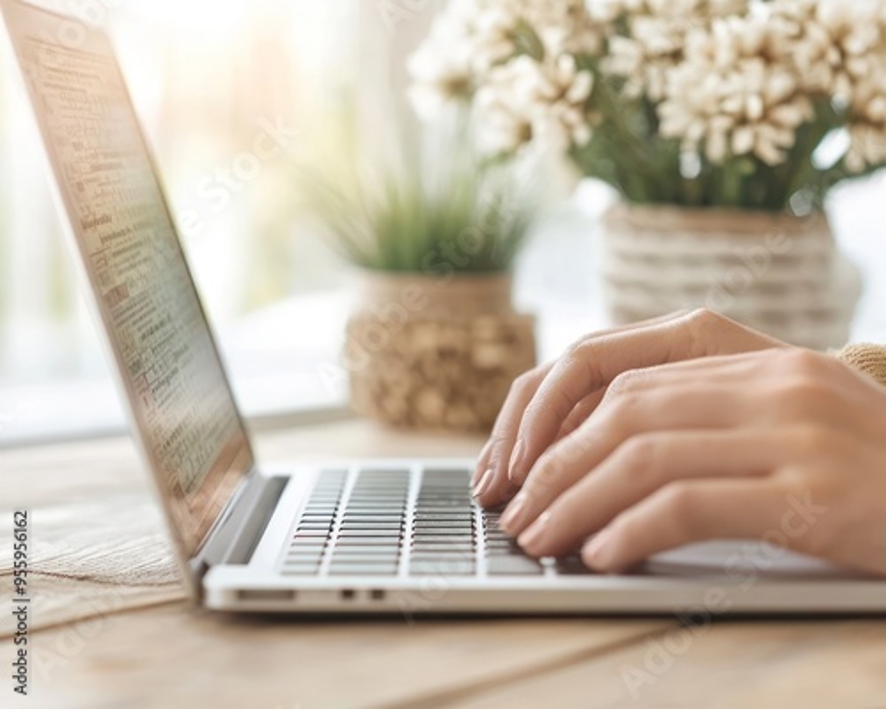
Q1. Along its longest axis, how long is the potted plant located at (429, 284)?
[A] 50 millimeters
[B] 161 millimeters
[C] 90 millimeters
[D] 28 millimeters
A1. [B] 161 millimeters

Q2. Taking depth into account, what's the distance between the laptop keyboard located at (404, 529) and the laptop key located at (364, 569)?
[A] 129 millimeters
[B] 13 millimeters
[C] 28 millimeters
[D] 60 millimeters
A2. [D] 60 millimeters

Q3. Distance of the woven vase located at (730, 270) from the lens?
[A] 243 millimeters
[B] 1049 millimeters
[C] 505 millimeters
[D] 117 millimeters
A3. [B] 1049 millimeters

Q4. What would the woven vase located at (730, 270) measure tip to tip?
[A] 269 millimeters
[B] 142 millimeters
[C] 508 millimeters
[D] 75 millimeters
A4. [B] 142 millimeters

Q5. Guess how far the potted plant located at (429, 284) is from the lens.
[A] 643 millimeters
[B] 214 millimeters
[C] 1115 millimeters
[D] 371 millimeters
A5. [C] 1115 millimeters

